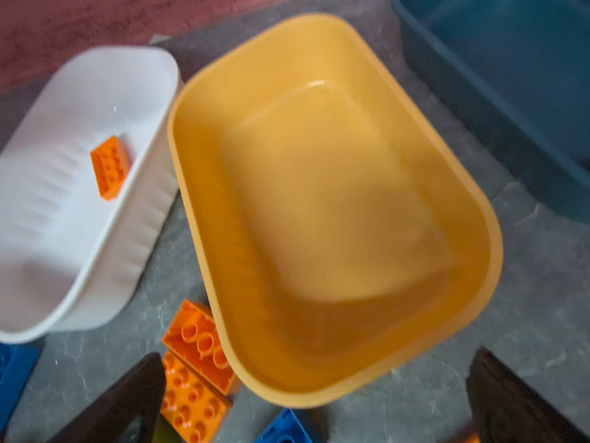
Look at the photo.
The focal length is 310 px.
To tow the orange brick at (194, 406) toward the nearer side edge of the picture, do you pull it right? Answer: no
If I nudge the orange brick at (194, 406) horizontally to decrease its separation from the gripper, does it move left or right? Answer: right
